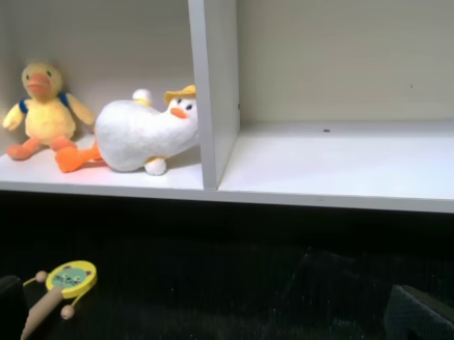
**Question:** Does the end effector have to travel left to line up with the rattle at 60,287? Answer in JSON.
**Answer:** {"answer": true}

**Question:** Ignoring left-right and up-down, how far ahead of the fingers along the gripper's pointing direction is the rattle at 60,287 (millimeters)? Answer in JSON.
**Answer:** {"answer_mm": 164}

